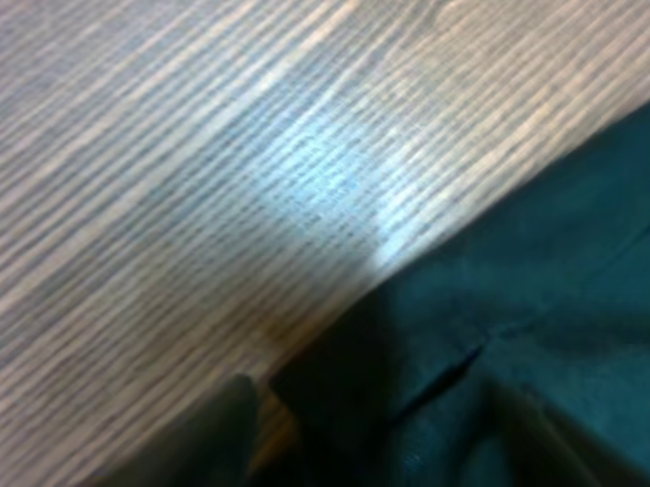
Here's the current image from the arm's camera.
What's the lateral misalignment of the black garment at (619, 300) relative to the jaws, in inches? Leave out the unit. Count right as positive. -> 2.9
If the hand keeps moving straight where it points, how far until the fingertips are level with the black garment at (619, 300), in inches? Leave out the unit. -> 1.8
